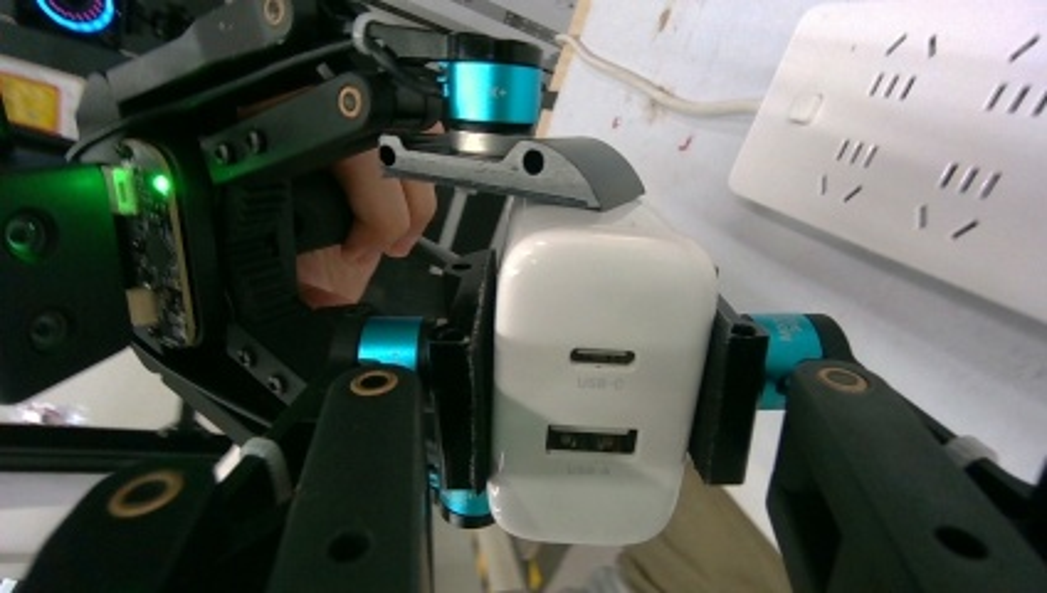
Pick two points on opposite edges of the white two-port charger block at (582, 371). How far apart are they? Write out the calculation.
True span ≈ 3.1 cm
Opposite edges: (495, 365), (700, 380)
Span in the image = √((700 − 495)² + (380 − 365)²) = 206 px
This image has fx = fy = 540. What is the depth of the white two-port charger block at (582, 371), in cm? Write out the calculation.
Depth = focal length × true span / span in the image = 540 × 3.1 / 206 = 8.1 cm
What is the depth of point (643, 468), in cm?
8.6
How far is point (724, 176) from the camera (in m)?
0.303
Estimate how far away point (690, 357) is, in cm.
8.1
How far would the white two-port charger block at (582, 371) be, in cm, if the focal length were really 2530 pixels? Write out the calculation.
Depth = focal length × true span / span in the image = 2530 × 3.1 / 206 = 38.1 cm
